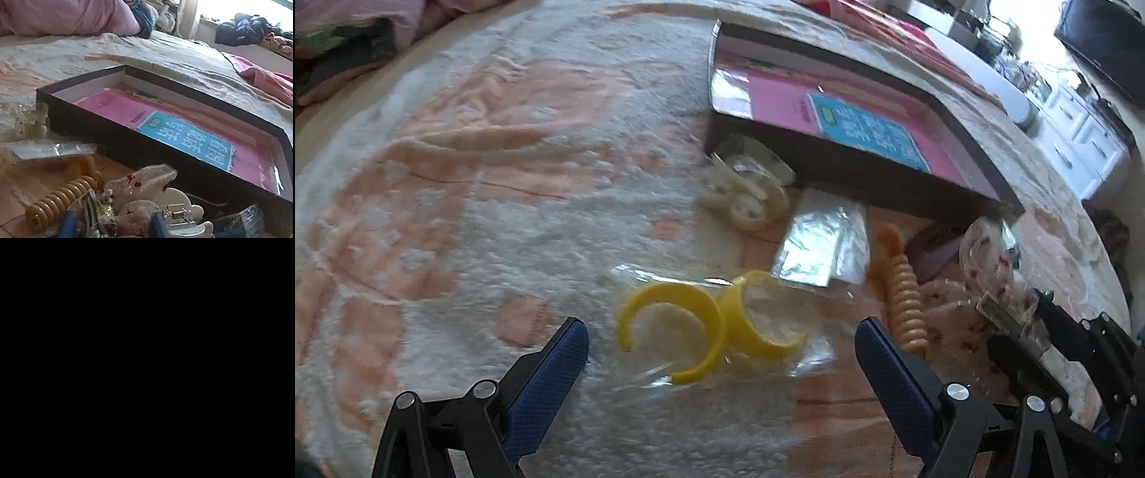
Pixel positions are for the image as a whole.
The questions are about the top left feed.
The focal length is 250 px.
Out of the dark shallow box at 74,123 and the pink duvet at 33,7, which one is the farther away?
the pink duvet
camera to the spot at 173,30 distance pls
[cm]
254.5cm
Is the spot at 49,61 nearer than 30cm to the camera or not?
no
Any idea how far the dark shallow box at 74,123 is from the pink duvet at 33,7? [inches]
26.4in
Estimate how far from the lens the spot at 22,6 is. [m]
0.688m
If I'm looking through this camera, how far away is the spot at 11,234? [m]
0.127m
